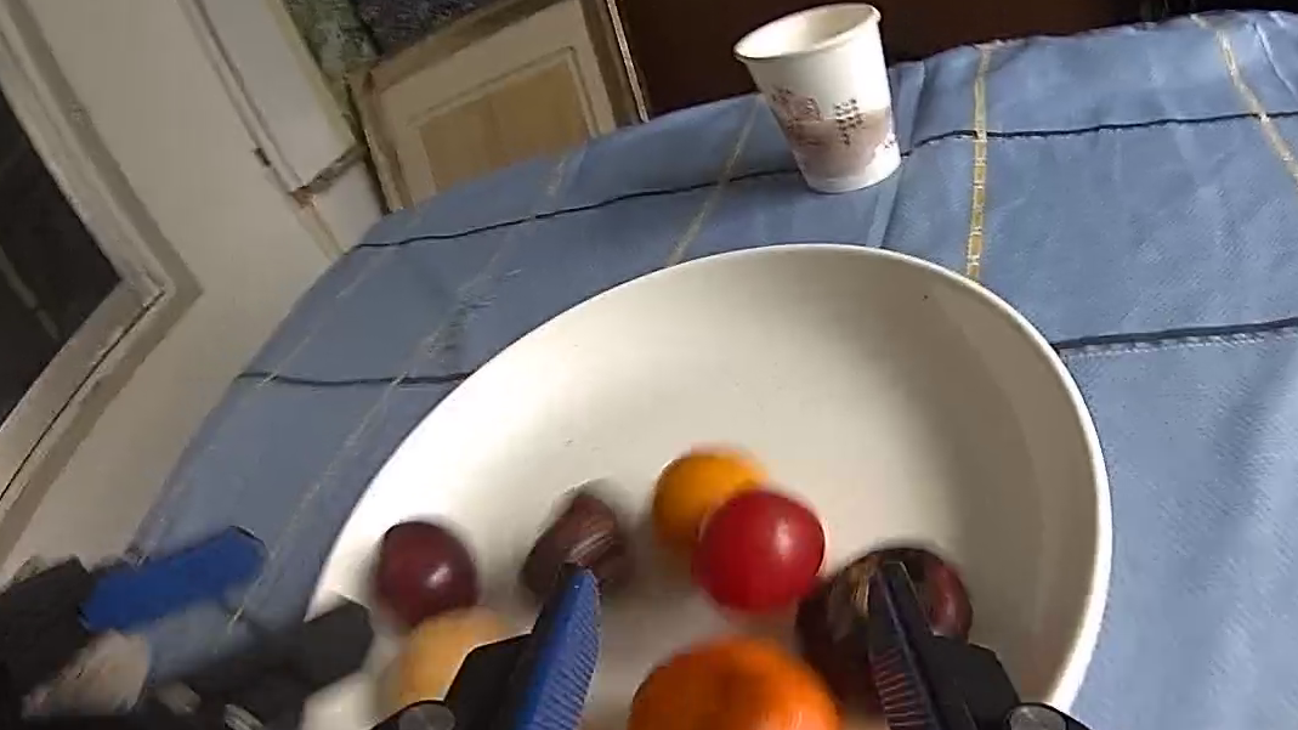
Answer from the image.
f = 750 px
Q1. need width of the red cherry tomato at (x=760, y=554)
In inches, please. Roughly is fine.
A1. about 1 in

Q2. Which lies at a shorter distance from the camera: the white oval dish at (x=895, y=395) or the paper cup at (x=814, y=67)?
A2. the white oval dish

